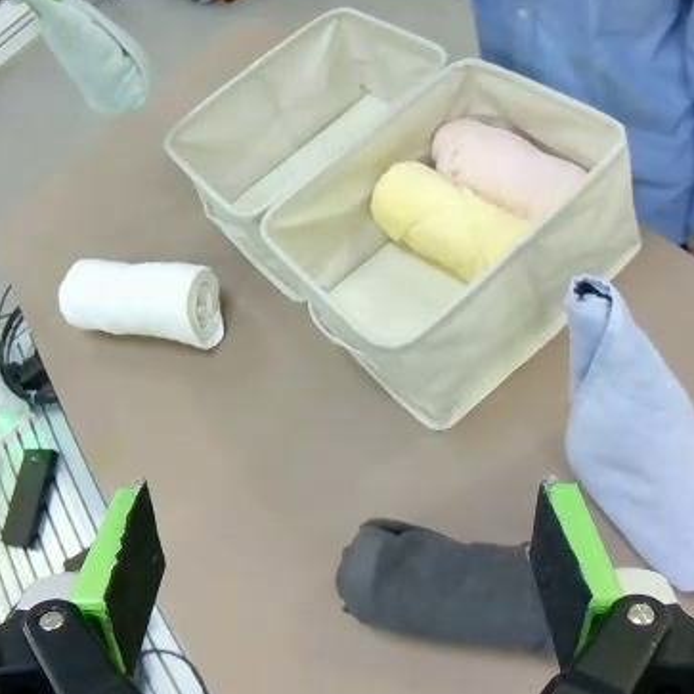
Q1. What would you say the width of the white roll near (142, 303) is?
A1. 8.1 centimetres

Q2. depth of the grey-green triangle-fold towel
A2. 63.0 centimetres

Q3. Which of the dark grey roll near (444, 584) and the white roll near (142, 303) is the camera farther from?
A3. the white roll

